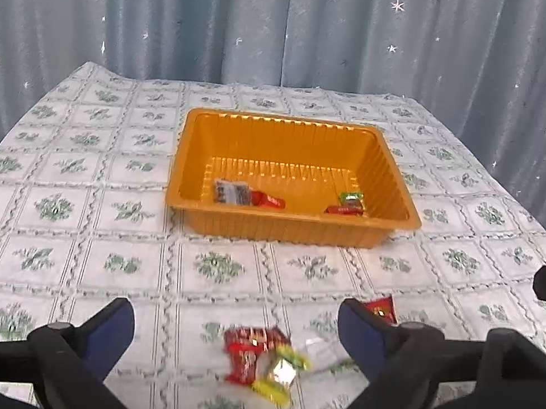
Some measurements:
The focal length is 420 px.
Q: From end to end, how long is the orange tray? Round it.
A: 28 centimeters.
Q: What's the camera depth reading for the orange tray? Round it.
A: 59 centimeters.
